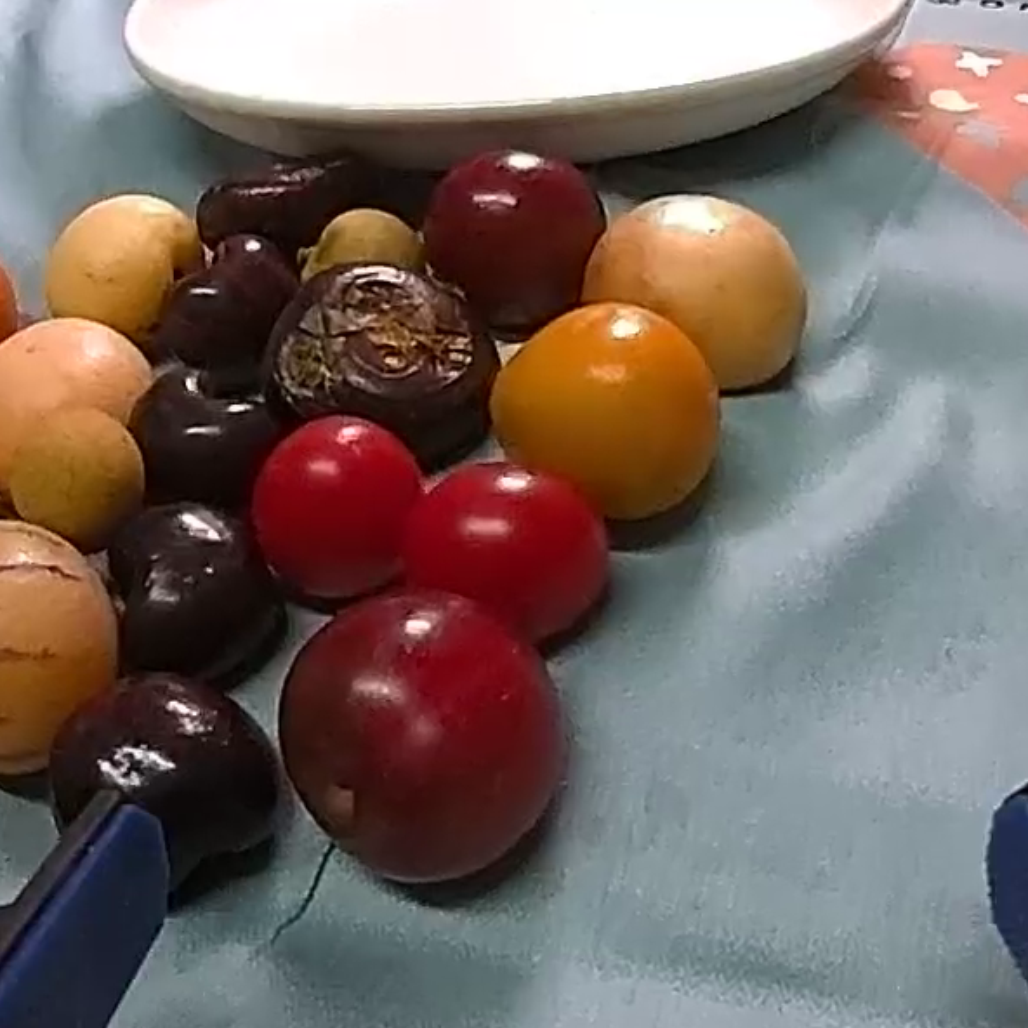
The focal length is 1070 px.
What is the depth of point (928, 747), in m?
0.161
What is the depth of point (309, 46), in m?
0.337
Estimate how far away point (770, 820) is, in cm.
15.5
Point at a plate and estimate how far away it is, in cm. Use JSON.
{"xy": [551, 6], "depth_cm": 34.7}
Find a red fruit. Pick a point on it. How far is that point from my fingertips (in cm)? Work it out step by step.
Where the fingertips would meet: pixel (589, 796), depth ≈ 12.9 cm
Red fruit: pixel (415, 712), depth ≈ 13.6 cm
Forward = object depth − fingertip depth = 13.6 − 12.9 = 0.7 cm
Right of the fingertips ≈ -2.2 cm
Down from the fingertips ≈ -0.9 cm
Total distance = √(forward² + right² + down²) = √(0.7² + (-2.2)² + (-0.9)²) = 2.5 cm
